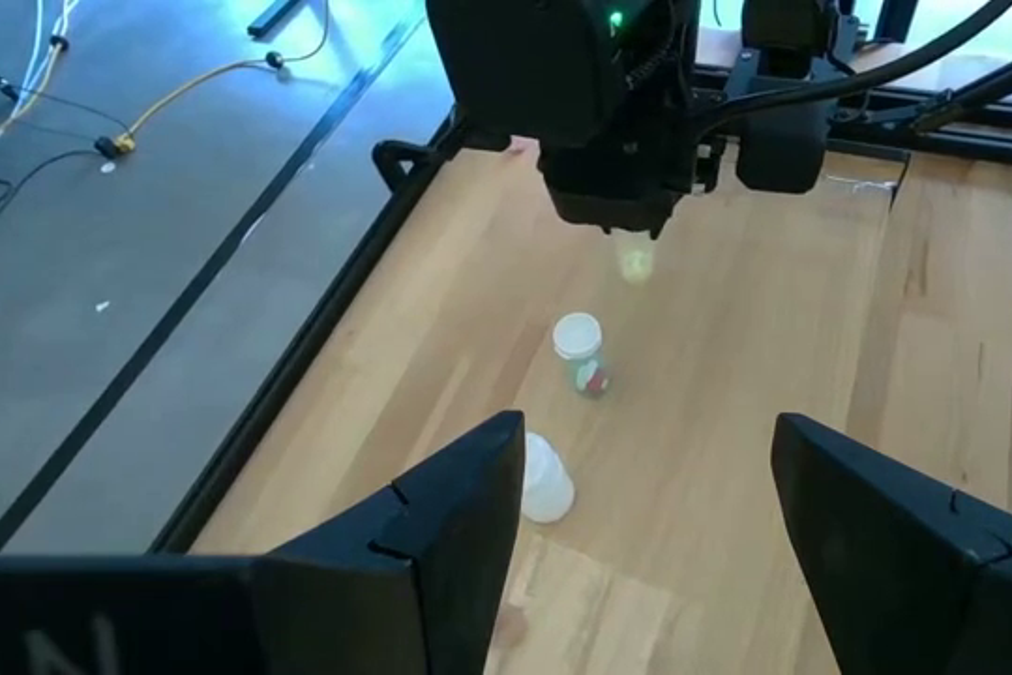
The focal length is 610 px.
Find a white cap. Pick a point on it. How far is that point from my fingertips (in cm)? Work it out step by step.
Where the fingertips would meet: at (650, 449), depth ≈ 11.0 cm
White cap: at (578, 329), depth ≈ 33.4 cm
Forward = object depth - fingertip depth = 33.4 - 11.0 = 22.4 cm
Right of the fingertips ≈ -1.9 cm
Down from the fingertips ≈ -2.7 cm
Straight-line distance = √(forward² + right² + down²) = √(22.4² + (-1.9)² + (-2.7)²) = 22.6 cm
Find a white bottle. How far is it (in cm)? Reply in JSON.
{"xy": [548, 490], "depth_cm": 31.0}
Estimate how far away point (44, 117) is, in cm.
249.4
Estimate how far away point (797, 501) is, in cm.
9.5
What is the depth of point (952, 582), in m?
0.06
